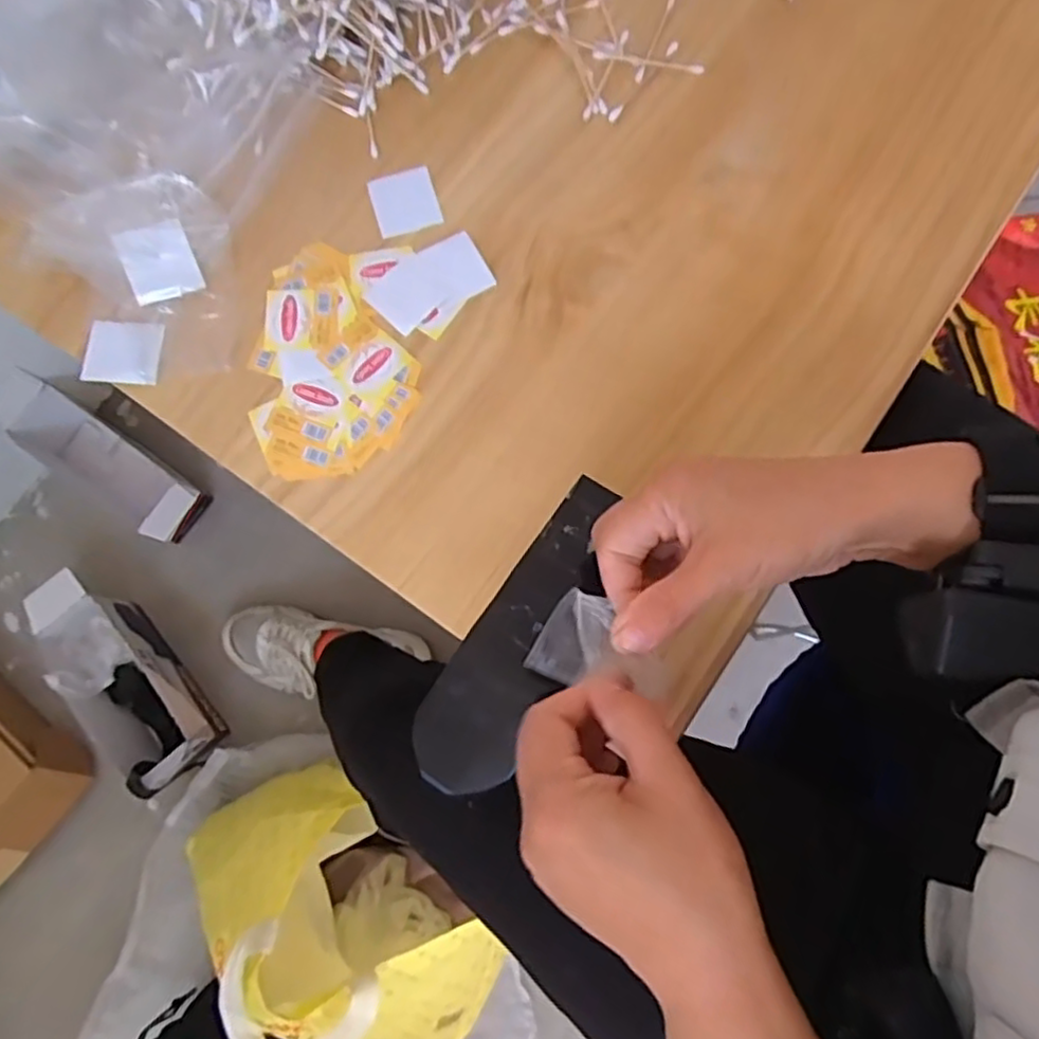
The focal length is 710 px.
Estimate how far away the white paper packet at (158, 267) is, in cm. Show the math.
Edges: (145, 226), (172, 300)
True span ~ 4.7 cm
Span in the image = sqrt((172 - 145)**2 + (300 - 226)**2) = 79 px
Distance = focal length * true span / span in the image = 710 * 4.7 / 79 = 42.2 cm
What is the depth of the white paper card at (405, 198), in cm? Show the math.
Edges: (373, 212), (436, 192)
True span ~ 4.0 cm
Span in the image = sqrt((436 - 373)**2 + (212 - 192)**2) = 66 px
Distance = focal length * true span / span in the image = 710 * 4.0 / 66 = 43.0 cm
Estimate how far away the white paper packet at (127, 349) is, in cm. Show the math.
Edges: (84, 354), (161, 354)
True span ~ 4.6 cm
Span in the image = 161 - 84 = 77 px
Distance = focal length * true span / span in the image = 710 * 4.6 / 77 = 42.4 cm
